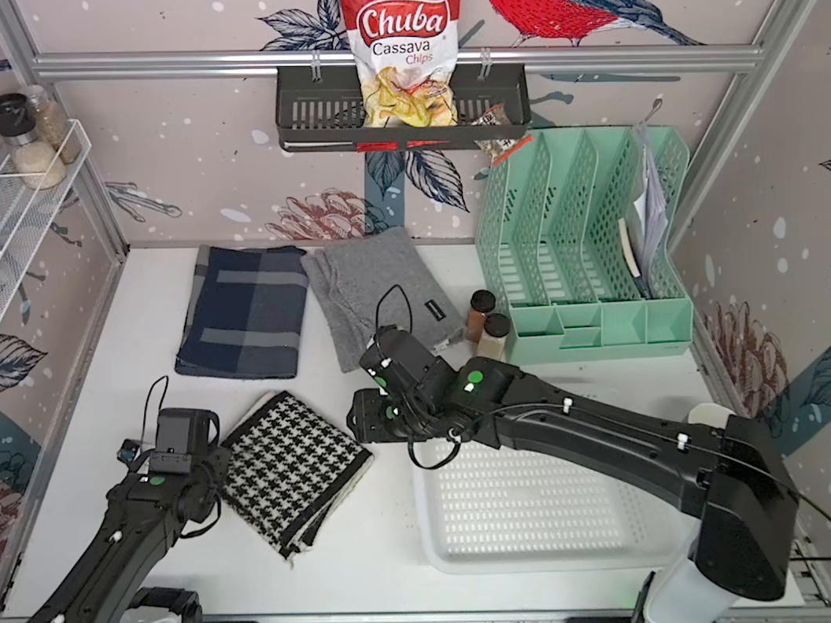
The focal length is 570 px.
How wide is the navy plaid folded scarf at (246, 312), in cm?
22.8
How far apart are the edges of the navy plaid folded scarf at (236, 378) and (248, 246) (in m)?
0.31
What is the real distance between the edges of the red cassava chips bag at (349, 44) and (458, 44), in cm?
16.2
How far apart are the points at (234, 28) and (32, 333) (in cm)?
62.1
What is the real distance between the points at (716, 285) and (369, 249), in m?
0.68
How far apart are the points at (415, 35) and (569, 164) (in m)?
0.43
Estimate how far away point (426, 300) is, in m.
1.08
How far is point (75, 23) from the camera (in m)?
0.91
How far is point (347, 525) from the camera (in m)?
0.86
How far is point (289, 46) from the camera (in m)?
0.97
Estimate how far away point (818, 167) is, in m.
0.85
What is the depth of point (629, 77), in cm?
102.3
